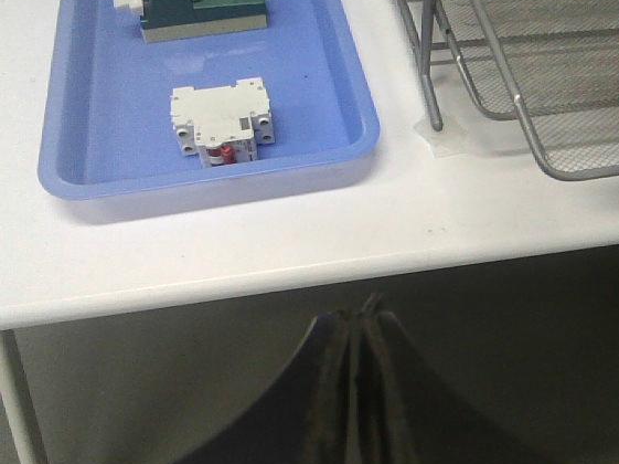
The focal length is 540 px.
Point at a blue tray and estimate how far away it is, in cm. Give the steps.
Pixel: (108, 143)
Edges: (49, 91), (369, 91)
Span in pixels = 369 - 49 = 320 px
Actual span ~ 26.2 cm
Distance = focal length * actual span / span in pixels = 540 * 26.2 / 320 = 44.2 cm
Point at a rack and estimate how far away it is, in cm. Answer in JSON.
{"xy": [541, 52], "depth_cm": 50.9}
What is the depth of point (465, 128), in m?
0.47
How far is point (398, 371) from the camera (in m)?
0.09
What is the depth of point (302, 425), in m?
0.07
